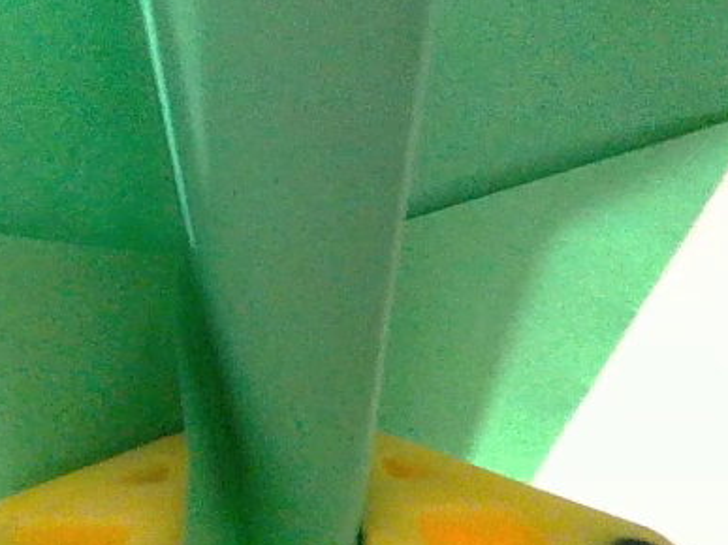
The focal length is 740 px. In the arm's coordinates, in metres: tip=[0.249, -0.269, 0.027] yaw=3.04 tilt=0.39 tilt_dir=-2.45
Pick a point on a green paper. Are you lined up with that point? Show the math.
Green paper: at (10, 363)
Where the gripper would land: (276, 469)
Error right in the picture ~ -0.031 m
Error up in the picture ~ 0.019 m
Picture right, in the arm's axes = (cos(yaw), sin(yaw)) = (cos(3.04), sin(3.04)) = (-0.995, 0.101)
Picture up, in the arm's axes = (-sin(yaw), cos(yaw)) = (-0.101, -0.995)
Move = error right * picture right + error up * picture up = -0.031 * (-0.995, 0.101) + 0.019 * (-0.101, -0.995) = (0.029, -0.022) m
Goal = tip + move = (0.249, -0.269) + (0.029, -0.022) = (0.278, -0.291) m
Length of the move = sqrt(0.029**2 + (-0.022)**2) = 0.036 m
Lined up (within 0.02 m)? 0.036 >= 0.02, so no
